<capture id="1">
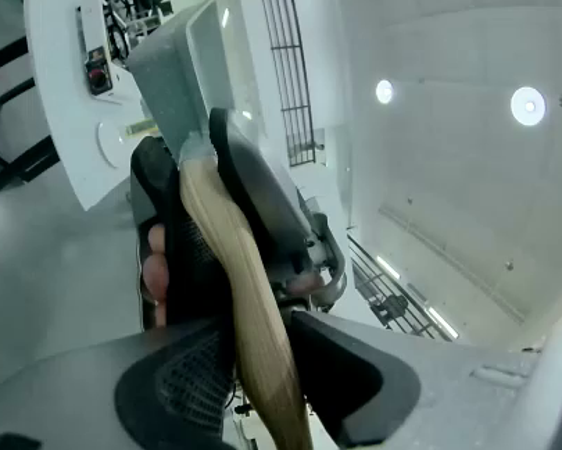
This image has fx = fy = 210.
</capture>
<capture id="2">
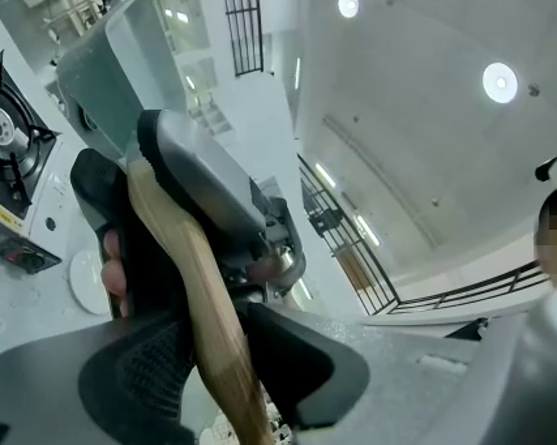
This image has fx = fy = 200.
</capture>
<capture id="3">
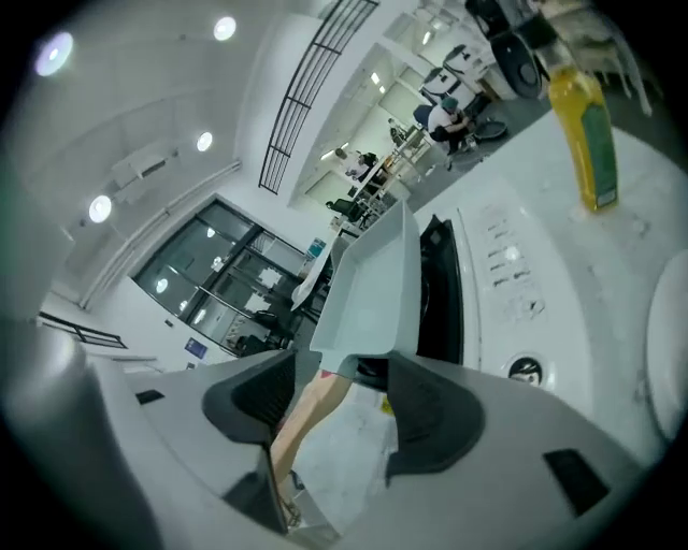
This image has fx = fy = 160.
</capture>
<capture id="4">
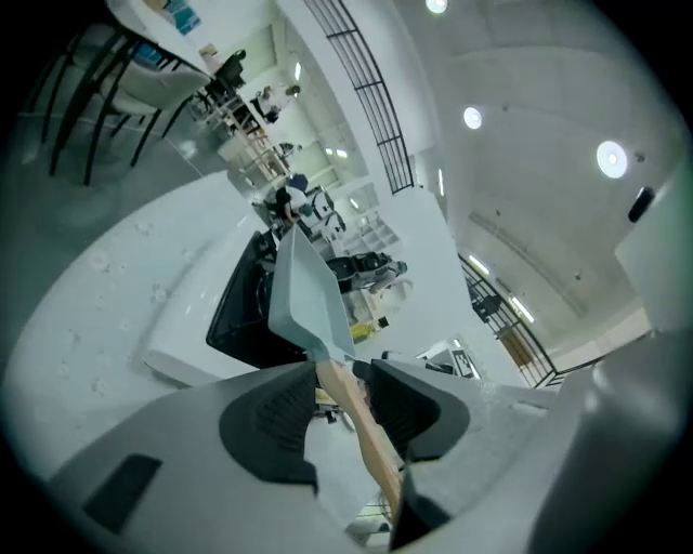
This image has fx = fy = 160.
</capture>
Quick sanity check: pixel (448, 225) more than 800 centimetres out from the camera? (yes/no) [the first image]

No

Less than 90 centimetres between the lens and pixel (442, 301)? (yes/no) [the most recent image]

No

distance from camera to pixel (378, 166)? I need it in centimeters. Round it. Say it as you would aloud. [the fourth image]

Three hundred fifty-seven centimetres

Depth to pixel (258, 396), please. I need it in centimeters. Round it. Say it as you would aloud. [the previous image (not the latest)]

Five centimetres

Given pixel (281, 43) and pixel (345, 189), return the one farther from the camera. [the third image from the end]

Pixel (345, 189)

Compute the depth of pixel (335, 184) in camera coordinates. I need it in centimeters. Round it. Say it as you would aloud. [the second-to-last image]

Five hundred twenty-four centimetres

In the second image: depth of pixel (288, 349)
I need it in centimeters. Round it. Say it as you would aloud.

Seven centimetres

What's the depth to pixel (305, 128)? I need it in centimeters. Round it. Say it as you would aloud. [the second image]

Five hundred eighty-eight centimetres

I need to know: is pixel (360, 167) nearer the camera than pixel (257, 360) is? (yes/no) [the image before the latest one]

No

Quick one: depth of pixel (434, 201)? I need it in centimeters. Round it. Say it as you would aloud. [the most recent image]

Three hundred forty-four centimetres

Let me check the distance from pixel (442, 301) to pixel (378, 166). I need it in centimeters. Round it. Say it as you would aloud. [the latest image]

Three hundred forty-six centimetres

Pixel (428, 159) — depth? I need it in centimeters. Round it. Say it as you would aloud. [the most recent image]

Three hundred seventy-five centimetres

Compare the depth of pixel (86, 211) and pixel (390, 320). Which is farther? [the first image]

Pixel (390, 320)

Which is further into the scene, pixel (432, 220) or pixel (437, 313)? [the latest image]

Pixel (432, 220)

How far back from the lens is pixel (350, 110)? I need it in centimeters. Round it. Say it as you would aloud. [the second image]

Four hundred seventy-one centimetres

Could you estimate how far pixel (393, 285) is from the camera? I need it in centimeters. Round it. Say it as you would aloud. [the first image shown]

Four hundred six centimetres

